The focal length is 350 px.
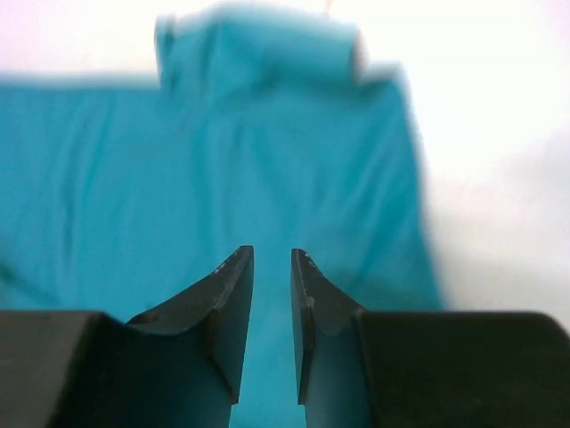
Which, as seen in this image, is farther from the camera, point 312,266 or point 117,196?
point 117,196

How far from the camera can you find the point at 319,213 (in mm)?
225

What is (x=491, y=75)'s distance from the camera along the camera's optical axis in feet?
0.613

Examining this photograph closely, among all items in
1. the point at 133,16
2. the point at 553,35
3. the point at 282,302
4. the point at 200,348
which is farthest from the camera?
the point at 133,16

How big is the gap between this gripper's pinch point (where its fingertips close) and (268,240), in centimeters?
9.2

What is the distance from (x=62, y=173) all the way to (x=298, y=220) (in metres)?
0.246

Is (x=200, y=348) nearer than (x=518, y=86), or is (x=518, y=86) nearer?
(x=200, y=348)

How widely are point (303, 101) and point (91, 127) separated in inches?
8.03

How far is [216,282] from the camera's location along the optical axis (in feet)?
0.341

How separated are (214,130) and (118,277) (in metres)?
0.158

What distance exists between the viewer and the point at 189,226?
27.0 cm

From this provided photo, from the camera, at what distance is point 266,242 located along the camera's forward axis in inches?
9.52

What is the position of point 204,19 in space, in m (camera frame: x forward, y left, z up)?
(0.257, 0.060, 0.149)

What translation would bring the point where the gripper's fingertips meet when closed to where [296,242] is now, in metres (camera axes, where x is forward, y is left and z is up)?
(0.083, -0.014, 0.001)

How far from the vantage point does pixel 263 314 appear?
24.0cm

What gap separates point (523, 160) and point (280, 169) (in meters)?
0.140

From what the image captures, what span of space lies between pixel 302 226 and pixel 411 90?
0.346 ft

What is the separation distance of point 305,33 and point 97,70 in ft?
0.643

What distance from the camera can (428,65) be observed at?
0.199 meters

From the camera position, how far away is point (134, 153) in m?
0.291

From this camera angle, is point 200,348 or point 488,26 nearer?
point 200,348

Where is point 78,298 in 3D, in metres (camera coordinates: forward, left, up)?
(0.328, 0.196, -0.075)

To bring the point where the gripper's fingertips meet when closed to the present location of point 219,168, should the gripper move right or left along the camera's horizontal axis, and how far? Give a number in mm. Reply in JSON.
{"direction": "left", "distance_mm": 42}

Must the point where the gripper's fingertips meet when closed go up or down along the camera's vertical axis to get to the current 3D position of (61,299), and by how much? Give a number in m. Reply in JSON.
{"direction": "down", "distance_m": 0.062}

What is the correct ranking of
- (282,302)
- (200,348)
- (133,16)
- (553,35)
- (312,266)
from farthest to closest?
1. (133,16)
2. (282,302)
3. (553,35)
4. (312,266)
5. (200,348)

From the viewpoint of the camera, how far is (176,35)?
0.268 meters

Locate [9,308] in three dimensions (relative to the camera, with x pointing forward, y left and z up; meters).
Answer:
(0.378, 0.302, -0.098)
